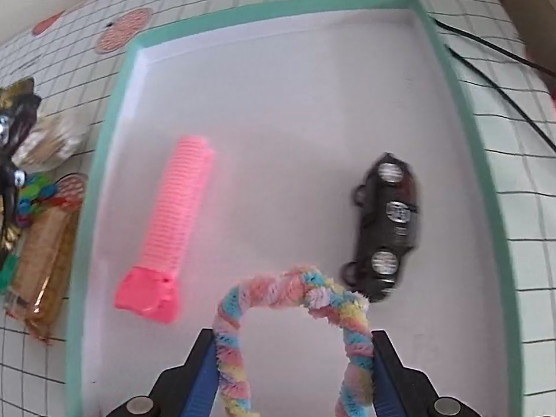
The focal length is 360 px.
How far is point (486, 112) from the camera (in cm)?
20.0
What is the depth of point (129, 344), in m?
0.188
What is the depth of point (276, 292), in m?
0.122
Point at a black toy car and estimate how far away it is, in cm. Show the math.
Position in the image: (385, 224)
Edges: (371, 303), (394, 156)
Size in the image = sqrt((394 - 371)^2 + (303 - 156)^2) = 149 px
Real size ≈ 7.0 cm
Depth = focal length * real size / size in the image = 360 * 7.0 / 149 = 16.9 cm
